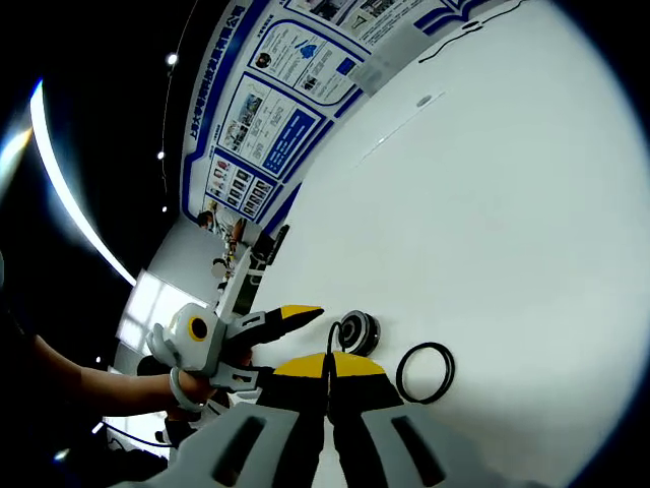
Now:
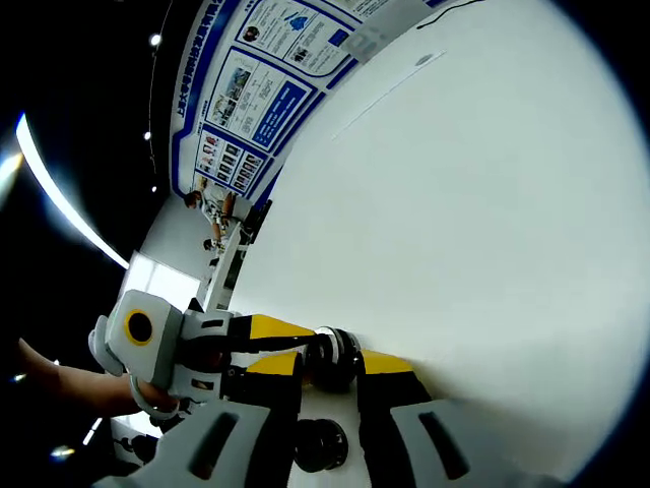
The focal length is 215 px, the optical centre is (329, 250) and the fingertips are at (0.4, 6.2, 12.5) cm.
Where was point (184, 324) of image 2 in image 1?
[228, 327]
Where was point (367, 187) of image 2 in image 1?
[377, 215]
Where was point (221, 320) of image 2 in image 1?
[258, 316]
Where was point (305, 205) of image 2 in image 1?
[324, 230]
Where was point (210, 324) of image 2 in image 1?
[249, 321]
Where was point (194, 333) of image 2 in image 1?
[236, 332]
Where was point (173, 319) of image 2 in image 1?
[220, 323]
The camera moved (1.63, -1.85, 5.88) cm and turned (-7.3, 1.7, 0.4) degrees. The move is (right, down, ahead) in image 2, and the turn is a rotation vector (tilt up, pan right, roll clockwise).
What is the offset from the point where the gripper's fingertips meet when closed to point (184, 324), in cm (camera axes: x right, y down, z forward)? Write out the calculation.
Same point in image 1: (228, 327)
Lens distortion: too large to triangulate
Depth by eye ≈ 14.9 cm
Right of the camera ≈ -12.7 cm
Down from the camera ≈ 6.5 cm
Offset = (right, down, depth) − fingertips = (-12.7, 6.5, 14.9) − (0.4, 6.2, 12.5) = (-13.1, 0.3, 2.4) cm
Between the fingers? no
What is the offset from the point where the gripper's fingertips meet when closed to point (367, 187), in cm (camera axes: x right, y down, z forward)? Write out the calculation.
Same point in image 1: (377, 215)
Lens distortion: small
With the camera's turn undone = (377, 215) rotated by (7.3, -1.7, -0.4) degrees = (371, 186)
Parallax in x = 371 − 367 = 4 px, too small to triangulate
Depth by eye ≈ 20.8 cm
Right of the camera ≈ 3.8 cm
Down from the camera ≈ -6.4 cm
Offset = (right, down, depth) − fingertips = (3.8, -6.4, 20.8) − (0.4, 6.2, 12.5) = (3.4, -12.6, 8.3) cm
Between the fingers? no
